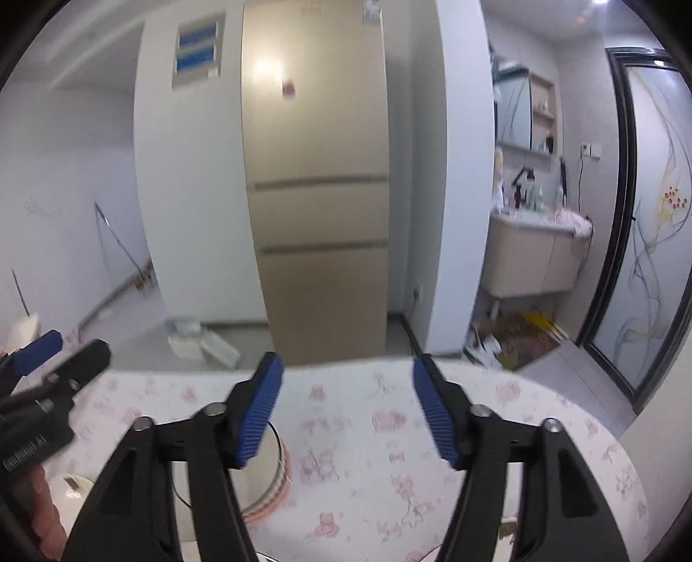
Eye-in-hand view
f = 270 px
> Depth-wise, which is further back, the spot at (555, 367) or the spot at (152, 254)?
spot at (152, 254)
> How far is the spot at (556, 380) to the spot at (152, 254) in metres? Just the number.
2.66
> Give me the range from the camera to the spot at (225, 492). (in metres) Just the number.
0.04
